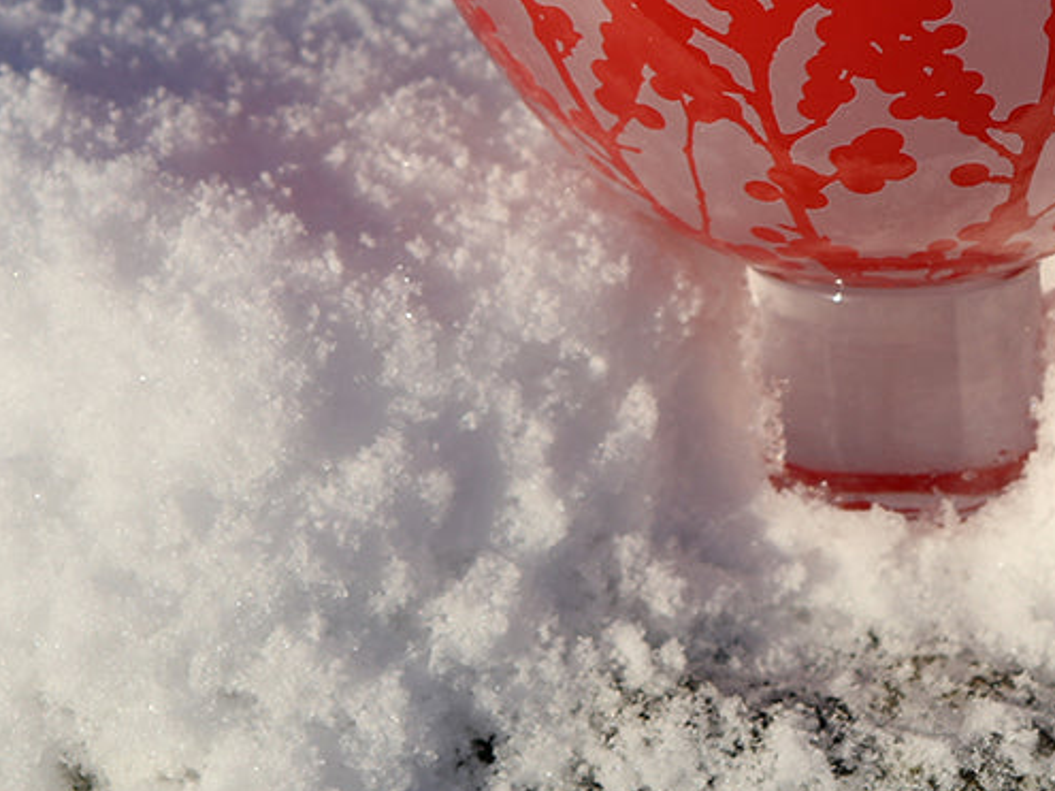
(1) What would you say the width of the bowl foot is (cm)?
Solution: 4 centimetres.
